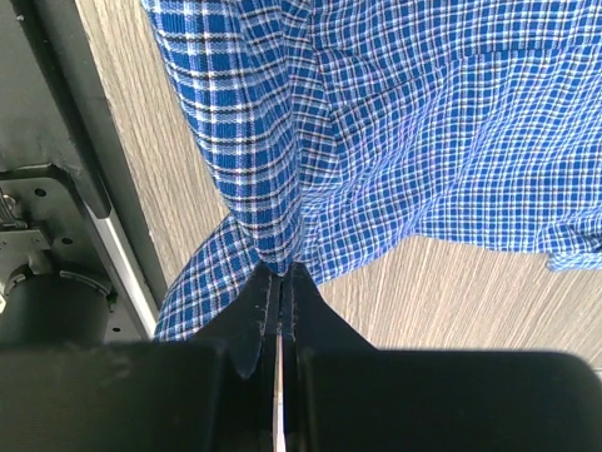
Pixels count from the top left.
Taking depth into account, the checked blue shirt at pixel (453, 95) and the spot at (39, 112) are 20 cm apart.
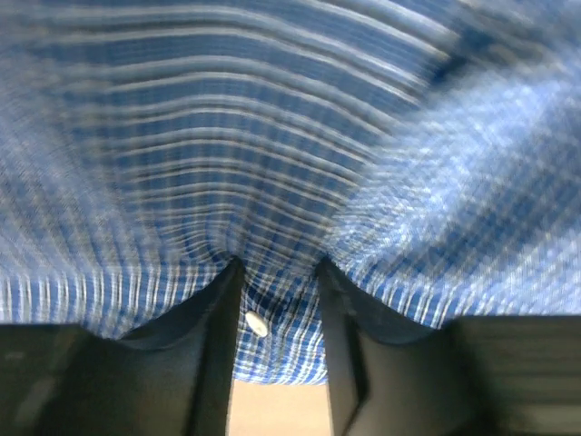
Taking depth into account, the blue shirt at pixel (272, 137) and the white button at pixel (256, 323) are 8 cm apart.
